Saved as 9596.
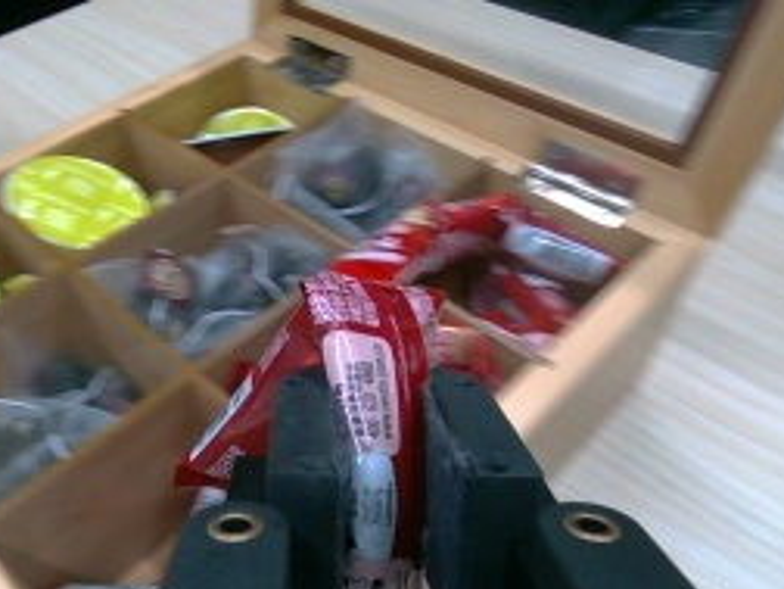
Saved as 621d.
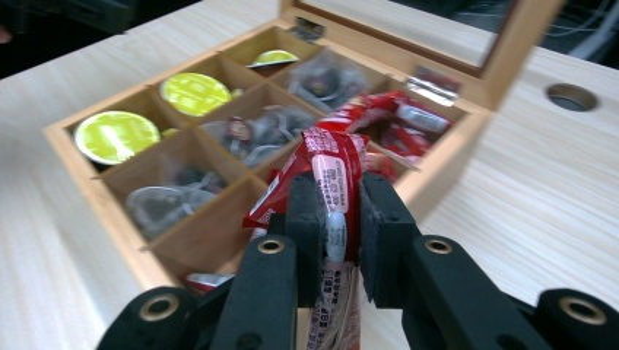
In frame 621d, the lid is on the right.
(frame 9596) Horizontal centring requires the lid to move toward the left.
